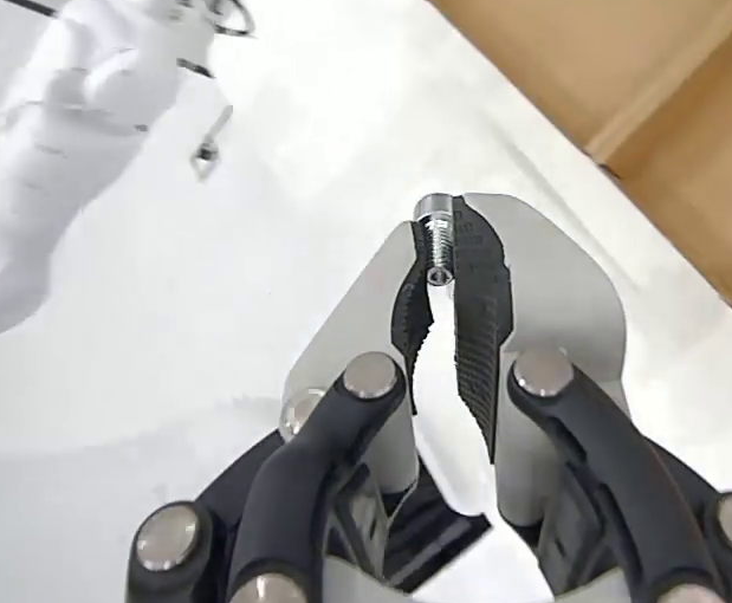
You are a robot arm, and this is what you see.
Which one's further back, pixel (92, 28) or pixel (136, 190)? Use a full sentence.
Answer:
Between pixel (136, 190) and pixel (92, 28), the one that lies farther from the camera is pixel (136, 190).
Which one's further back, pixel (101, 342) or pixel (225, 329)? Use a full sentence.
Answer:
Between pixel (225, 329) and pixel (101, 342), the one that lies farther from the camera is pixel (101, 342).
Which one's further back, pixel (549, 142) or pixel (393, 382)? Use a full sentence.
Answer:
Between pixel (393, 382) and pixel (549, 142), the one that lies farther from the camera is pixel (549, 142).
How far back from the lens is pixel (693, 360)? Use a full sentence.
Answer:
Pixel (693, 360) sits 0.40 m from the camera.
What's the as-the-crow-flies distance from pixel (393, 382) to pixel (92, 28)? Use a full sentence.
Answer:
As the crow flies, pixel (393, 382) to pixel (92, 28) is 0.52 m.
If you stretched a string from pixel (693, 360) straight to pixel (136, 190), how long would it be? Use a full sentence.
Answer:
From pixel (693, 360) to pixel (136, 190) it is 2.27 m.
